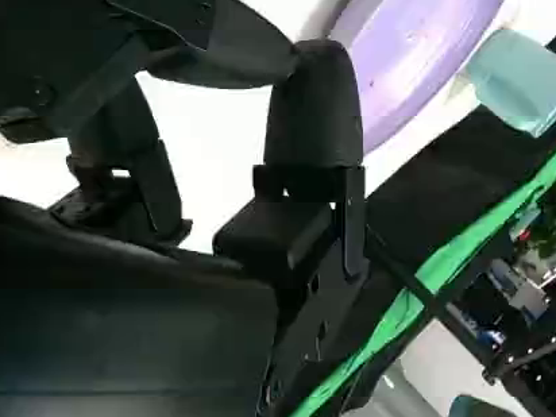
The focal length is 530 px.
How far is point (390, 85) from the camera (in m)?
0.409
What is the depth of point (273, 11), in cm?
24.4
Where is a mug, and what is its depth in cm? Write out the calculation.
Location: (526, 78)
Opposite edges: (496, 115), (545, 49)
Size in pixels = √((545 - 496)² + (115 - 49)²) = 82 px
Physical size ≈ 8.0 cm
Depth = focal length × physical size / size in pixels = 530 × 8.0 / 82 = 51.7 cm
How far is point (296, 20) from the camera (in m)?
0.262
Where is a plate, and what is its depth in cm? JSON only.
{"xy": [436, 4], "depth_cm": 37.0}
